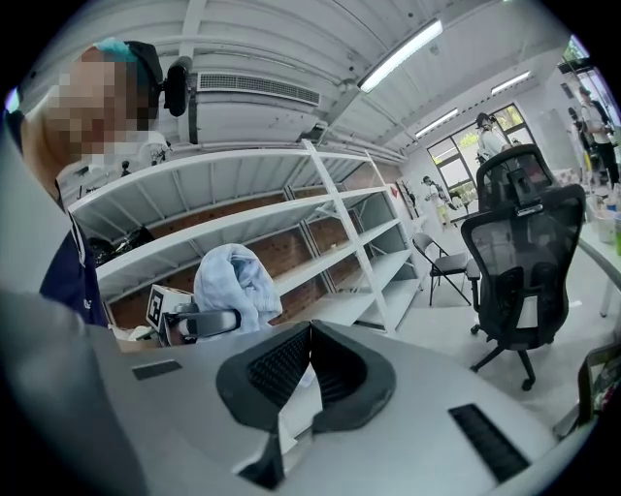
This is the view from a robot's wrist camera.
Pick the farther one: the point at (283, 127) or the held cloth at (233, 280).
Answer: the point at (283, 127)
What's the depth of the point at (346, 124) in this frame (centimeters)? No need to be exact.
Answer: about 211 cm
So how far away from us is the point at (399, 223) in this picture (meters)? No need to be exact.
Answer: about 1.68 m
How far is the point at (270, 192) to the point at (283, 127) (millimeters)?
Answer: about 823 mm
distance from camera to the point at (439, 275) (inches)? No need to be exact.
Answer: about 46 in
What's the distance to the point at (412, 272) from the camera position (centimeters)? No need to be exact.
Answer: about 171 cm
